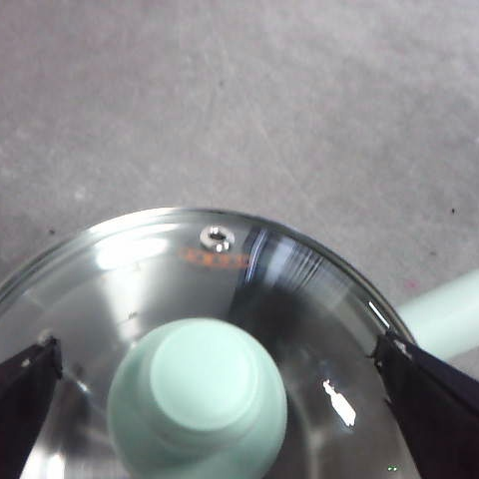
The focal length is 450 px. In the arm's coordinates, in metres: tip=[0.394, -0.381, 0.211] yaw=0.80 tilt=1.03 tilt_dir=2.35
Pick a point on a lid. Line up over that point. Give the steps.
Lid: pixel (145, 269)
Spot straight below the gripper: (223, 348)
Gap right in the image ≈ -0.028 m
Gap up in the image ≈ 0.044 m
Image right, in the arm's axes = (cos(yaw), sin(yaw)) = (cos(0.80), sin(0.80)) = (0.697, 0.717)
Image up, in the arm's axes = (-sin(yaw), cos(yaw)) = (-0.717, 0.697)
Move = gap right · image right + gap up · image up = -0.028 · (0.697, 0.717) + 0.044 · (-0.717, 0.697) = (-0.051, 0.011) m
Target = tip + move = (0.394, -0.381) + (-0.051, 0.011) = (0.343, -0.370) m
Distance to move = √((-0.051)² + 0.011²) = 0.052 m
Lined up already (within 0.02 m)? 0.052 ≥ 0.02, so no
